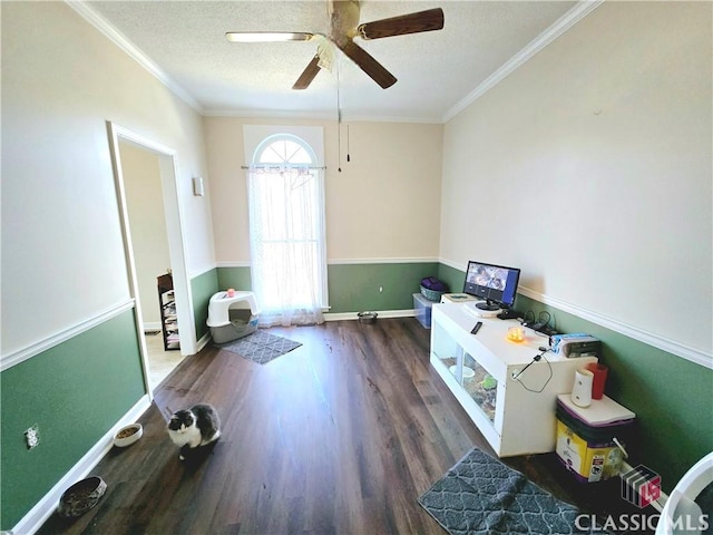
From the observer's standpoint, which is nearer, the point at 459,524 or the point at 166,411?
the point at 459,524

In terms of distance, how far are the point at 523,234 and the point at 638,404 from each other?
4.43ft

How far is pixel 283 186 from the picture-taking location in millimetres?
3643

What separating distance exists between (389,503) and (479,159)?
10.1 ft

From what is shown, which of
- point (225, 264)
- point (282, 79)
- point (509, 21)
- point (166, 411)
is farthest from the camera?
point (225, 264)

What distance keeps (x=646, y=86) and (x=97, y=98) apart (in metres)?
3.19

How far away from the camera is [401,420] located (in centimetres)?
211

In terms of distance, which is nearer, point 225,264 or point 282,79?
point 282,79

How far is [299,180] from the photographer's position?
12.0 feet

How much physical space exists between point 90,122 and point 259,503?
245cm

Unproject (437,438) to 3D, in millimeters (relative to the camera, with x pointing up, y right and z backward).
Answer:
(-1179, 557, -1938)

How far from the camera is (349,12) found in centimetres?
162

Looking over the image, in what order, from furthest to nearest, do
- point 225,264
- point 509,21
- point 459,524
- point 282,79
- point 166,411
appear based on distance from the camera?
1. point 225,264
2. point 282,79
3. point 166,411
4. point 509,21
5. point 459,524

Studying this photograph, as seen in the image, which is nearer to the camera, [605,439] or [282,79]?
[605,439]

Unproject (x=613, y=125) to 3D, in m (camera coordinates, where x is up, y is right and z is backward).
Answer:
(0.83, 1.50, -1.65)

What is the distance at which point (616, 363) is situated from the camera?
170cm

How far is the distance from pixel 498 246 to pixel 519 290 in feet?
1.56

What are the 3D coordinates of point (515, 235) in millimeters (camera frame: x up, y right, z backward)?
(284, 1419, -2514)

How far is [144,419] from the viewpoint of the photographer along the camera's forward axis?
2.14 meters

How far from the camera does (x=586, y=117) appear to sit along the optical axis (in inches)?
71.1

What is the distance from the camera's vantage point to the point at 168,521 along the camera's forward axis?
141cm

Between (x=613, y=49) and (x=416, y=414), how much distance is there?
2.66m

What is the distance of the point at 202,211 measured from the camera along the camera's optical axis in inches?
134
